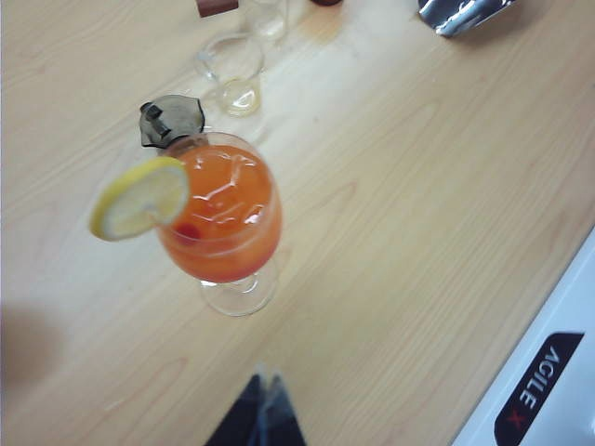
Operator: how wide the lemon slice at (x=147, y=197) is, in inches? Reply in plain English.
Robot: About 2.0 in across.
